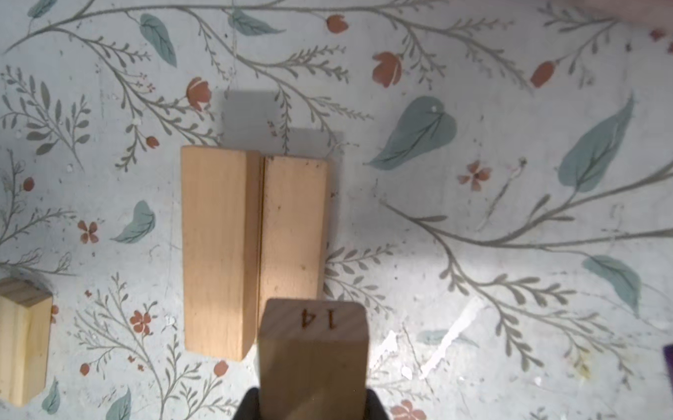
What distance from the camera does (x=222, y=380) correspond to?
162mm

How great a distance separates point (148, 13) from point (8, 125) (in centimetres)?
9.3

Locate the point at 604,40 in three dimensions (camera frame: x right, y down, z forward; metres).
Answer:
(0.087, -0.052, 0.117)

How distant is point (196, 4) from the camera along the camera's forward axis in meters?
0.132

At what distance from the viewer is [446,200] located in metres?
0.132

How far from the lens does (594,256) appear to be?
12.9 cm

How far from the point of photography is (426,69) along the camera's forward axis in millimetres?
125

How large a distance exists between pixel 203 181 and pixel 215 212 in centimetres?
1.1

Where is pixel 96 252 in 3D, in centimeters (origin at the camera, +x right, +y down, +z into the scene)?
(-12.1, 2.0, 15.9)

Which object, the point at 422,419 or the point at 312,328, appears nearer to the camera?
the point at 312,328

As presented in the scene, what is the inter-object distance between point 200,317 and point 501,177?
12.3cm

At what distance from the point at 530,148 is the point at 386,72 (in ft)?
0.190

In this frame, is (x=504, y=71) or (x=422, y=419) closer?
(x=504, y=71)

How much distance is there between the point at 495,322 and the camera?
13.8 centimetres

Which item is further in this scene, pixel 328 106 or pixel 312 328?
pixel 328 106

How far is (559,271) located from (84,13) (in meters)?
0.218

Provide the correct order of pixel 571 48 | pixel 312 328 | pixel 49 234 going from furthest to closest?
pixel 49 234
pixel 571 48
pixel 312 328

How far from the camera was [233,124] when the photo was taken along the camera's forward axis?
0.453 feet

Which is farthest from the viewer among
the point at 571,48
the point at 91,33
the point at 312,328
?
the point at 91,33

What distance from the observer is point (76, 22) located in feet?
0.457

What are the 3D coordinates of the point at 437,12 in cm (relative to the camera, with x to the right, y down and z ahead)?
(3.5, -6.5, 12.1)

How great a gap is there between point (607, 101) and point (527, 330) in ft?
0.270

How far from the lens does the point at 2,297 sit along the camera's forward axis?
0.155 meters
